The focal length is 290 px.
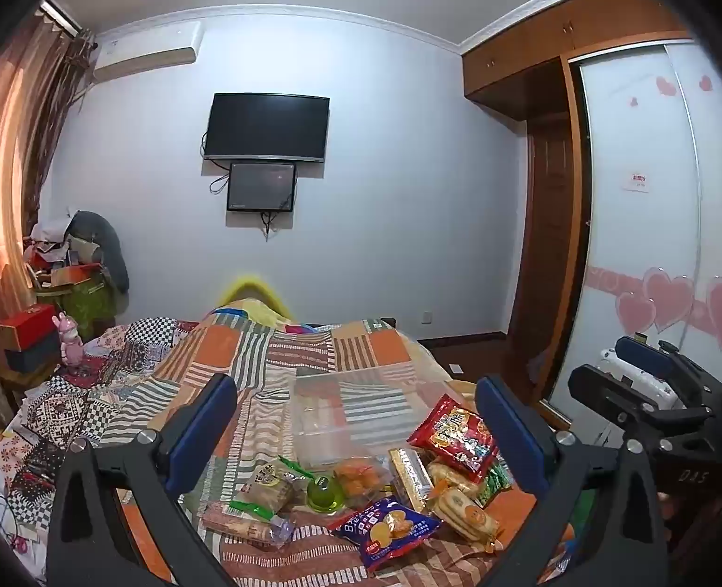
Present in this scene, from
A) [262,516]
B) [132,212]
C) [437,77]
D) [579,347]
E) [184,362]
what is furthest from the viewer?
[437,77]

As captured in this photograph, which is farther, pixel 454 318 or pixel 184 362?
pixel 454 318

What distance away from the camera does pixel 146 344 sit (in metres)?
0.900

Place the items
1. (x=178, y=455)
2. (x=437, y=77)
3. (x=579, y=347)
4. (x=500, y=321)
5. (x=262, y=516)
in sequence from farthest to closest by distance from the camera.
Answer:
1. (x=500, y=321)
2. (x=437, y=77)
3. (x=579, y=347)
4. (x=262, y=516)
5. (x=178, y=455)

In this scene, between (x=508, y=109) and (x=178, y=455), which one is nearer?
(x=178, y=455)

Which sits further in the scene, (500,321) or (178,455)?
(500,321)

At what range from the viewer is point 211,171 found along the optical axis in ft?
4.729

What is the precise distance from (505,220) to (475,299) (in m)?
0.717

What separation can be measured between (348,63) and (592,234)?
1.797m

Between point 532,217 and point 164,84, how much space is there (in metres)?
2.935

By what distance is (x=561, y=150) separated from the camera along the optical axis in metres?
1.627

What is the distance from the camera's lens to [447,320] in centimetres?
221.4

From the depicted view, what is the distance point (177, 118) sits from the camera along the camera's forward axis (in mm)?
1268

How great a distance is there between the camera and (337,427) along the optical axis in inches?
17.67

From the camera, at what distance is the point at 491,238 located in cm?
215.0

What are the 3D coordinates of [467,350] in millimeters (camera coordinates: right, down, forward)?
(861, 459, 2198)

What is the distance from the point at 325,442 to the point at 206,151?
1.633 meters

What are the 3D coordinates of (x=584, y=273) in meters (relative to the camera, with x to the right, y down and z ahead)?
(1.097, -0.097, 1.101)

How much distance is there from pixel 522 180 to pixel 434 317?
1.447 meters

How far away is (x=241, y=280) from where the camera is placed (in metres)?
1.661

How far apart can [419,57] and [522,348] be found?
249.0 centimetres

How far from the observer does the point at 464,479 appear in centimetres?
28.1

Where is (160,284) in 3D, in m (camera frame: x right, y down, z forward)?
(-1.258, -0.056, 1.491)
